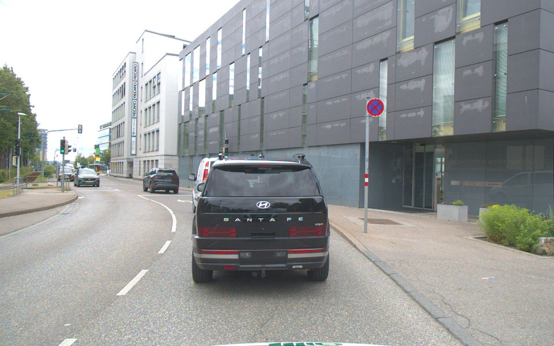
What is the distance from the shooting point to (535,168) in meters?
16.5

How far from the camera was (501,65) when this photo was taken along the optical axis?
46.8 feet

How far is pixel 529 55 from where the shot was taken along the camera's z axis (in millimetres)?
13274

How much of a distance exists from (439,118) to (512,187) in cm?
386

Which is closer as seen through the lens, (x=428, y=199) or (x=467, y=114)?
(x=467, y=114)

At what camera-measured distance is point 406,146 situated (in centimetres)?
2168

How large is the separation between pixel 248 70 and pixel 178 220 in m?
19.5

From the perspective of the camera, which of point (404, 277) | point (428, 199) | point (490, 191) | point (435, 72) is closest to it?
point (404, 277)

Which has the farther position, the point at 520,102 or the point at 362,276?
the point at 520,102

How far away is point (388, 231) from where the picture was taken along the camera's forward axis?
11.4m

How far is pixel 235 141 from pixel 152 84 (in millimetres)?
32397

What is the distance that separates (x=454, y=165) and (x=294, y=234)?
15428mm

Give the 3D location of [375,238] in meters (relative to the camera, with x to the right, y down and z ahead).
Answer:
(2.07, 1.43, 10.30)

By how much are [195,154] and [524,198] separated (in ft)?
103

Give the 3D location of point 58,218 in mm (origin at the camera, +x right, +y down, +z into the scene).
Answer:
(-7653, 1593, 15988)

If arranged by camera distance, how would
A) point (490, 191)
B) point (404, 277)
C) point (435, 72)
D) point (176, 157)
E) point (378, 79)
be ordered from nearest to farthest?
point (404, 277)
point (435, 72)
point (490, 191)
point (378, 79)
point (176, 157)

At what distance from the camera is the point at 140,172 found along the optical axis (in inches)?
2729

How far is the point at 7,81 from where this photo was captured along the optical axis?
172 feet

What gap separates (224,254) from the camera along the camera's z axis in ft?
18.7

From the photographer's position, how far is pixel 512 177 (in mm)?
17208

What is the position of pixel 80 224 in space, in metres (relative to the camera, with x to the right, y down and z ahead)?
(-5.94, 1.54, 13.78)

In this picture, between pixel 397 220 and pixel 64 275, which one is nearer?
pixel 64 275

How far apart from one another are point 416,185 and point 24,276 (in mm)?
17491
